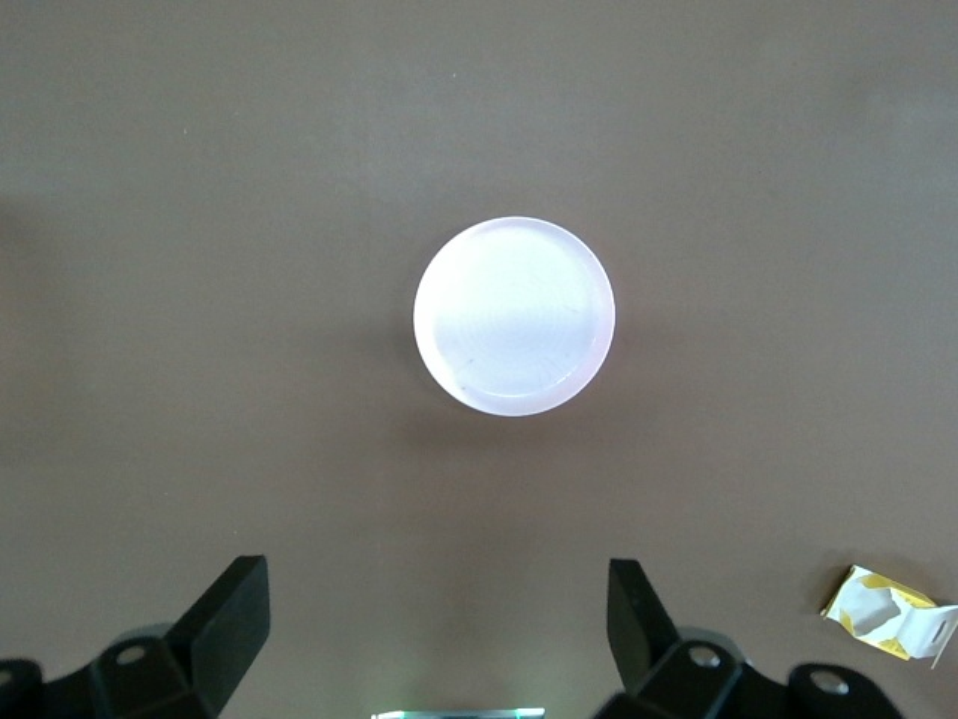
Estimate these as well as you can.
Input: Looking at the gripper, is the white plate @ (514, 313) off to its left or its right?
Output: I'd say right.
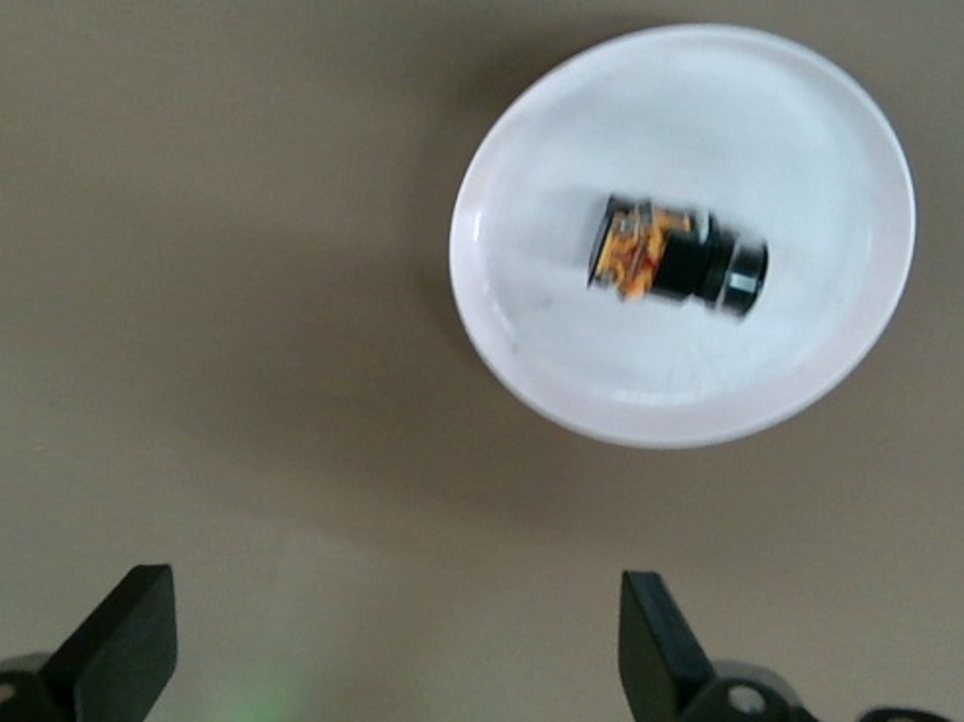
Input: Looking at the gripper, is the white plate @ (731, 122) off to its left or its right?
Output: I'd say right.
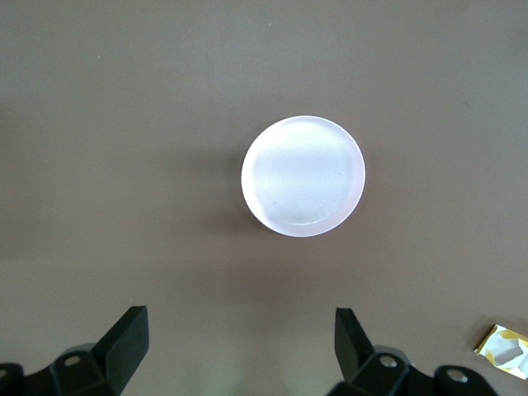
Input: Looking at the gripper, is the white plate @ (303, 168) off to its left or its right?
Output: I'd say right.
